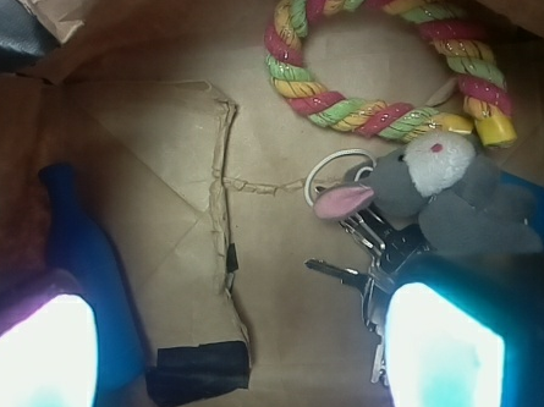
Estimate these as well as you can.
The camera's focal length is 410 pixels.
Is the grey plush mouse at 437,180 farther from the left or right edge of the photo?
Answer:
left
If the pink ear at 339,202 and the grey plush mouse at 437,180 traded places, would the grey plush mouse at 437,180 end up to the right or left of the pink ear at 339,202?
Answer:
left
